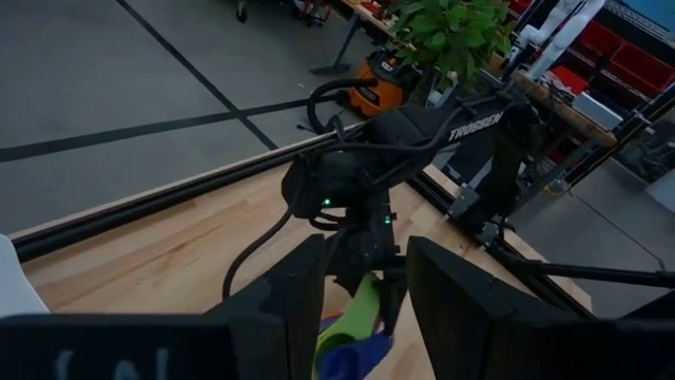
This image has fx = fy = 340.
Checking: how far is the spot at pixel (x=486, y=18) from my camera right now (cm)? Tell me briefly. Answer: I'd estimate 60.2 cm.
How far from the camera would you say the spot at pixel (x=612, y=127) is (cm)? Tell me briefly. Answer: The spot at pixel (x=612, y=127) sits about 204.1 cm away.
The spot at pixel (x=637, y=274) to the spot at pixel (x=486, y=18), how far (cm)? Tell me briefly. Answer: About 56.7 cm apart.
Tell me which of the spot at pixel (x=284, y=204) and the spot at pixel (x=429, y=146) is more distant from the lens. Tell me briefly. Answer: The spot at pixel (x=284, y=204), I'd say.
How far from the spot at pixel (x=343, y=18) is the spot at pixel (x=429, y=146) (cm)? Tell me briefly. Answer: It comes to 548.8 cm.
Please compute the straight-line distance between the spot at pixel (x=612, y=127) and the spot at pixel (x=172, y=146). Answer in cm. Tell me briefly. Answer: It's about 255.6 cm.
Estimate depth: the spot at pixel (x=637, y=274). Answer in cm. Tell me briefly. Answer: It's about 65.3 cm away.
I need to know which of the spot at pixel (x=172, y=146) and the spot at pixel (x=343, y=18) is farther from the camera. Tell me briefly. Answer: the spot at pixel (x=343, y=18)
